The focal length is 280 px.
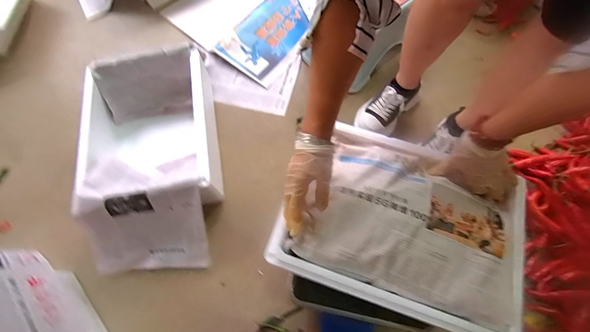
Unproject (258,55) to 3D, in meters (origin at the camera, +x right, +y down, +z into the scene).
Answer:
(-0.120, -0.367, 0.927)

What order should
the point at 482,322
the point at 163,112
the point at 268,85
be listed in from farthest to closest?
the point at 268,85 > the point at 163,112 > the point at 482,322

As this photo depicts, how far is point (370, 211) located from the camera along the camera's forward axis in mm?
462

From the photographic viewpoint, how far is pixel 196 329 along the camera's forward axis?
0.630 m

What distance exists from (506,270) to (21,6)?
1.638m

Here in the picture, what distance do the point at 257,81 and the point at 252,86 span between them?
0.078 feet

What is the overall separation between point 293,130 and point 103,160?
49.6 cm

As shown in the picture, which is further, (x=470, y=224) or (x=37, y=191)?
(x=37, y=191)

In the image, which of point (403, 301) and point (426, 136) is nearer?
point (403, 301)

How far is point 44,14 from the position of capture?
1.052 metres

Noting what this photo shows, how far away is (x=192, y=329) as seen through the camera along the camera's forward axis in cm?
63.0

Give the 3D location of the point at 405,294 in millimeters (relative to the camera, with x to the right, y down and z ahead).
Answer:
(176, 203, 441)

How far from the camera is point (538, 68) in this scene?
48.6 centimetres

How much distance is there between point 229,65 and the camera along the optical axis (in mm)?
954

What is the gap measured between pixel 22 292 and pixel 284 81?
788 mm

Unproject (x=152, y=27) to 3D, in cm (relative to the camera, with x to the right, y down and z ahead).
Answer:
(-53.5, -52.0, 104.3)

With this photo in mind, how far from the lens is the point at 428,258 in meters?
0.444

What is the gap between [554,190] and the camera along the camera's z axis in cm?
68.3

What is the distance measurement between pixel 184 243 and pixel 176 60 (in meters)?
0.492

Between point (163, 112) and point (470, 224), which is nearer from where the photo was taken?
point (470, 224)

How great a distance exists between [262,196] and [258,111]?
0.269 metres

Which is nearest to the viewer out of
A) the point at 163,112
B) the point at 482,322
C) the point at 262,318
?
the point at 482,322

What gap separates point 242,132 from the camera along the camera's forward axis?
2.667 feet
